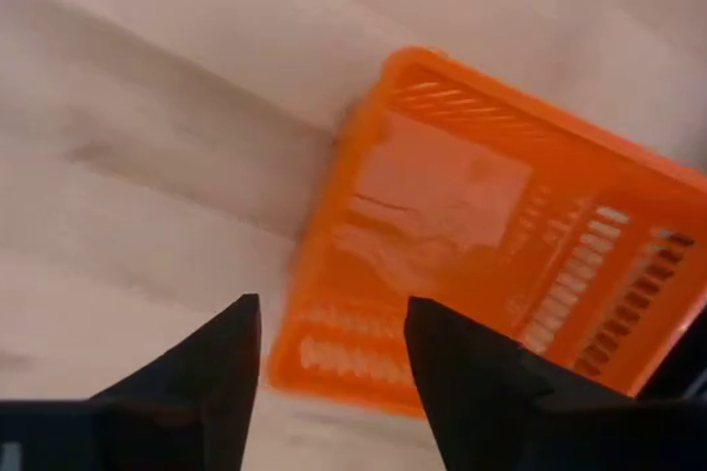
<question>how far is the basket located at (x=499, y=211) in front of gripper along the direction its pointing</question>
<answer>Estimated 3.7 in.</answer>
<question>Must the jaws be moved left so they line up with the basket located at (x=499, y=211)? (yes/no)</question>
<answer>no</answer>
